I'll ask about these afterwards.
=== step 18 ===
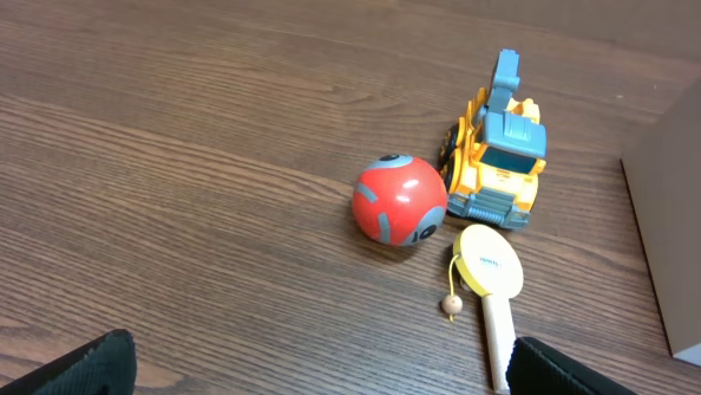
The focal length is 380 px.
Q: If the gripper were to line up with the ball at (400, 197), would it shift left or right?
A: right
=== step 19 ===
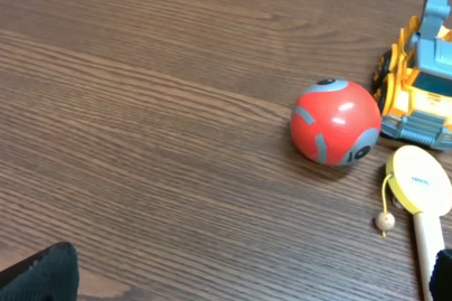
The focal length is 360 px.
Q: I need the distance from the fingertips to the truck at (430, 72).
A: approx. 19.6 centimeters
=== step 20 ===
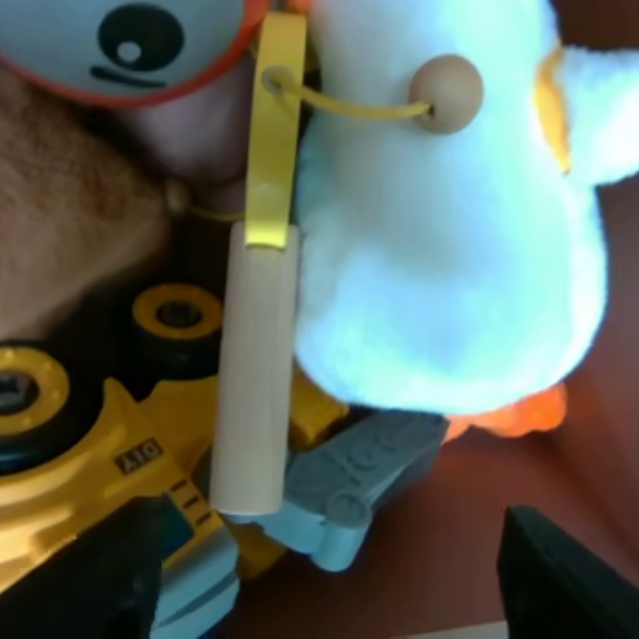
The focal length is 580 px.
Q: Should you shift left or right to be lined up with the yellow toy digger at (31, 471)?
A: left
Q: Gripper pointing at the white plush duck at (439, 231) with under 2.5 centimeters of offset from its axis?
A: no
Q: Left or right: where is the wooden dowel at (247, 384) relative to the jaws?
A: left
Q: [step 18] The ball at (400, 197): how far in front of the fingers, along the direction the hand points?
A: approx. 12.9 centimeters
